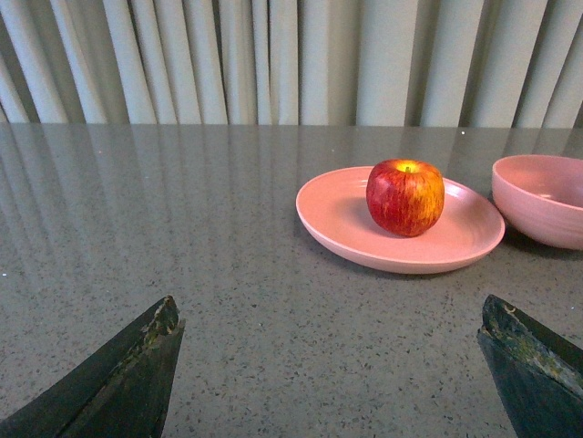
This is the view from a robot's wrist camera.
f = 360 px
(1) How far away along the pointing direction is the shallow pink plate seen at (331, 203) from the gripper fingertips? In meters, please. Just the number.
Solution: 0.277
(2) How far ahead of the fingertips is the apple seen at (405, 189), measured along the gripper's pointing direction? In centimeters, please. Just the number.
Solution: 20.6
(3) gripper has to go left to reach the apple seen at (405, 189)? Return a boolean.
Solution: False
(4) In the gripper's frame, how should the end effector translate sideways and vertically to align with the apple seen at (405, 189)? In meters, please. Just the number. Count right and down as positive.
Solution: 0.089, 0.060
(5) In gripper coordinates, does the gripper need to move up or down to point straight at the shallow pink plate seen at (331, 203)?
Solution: down
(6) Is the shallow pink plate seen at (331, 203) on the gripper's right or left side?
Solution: right
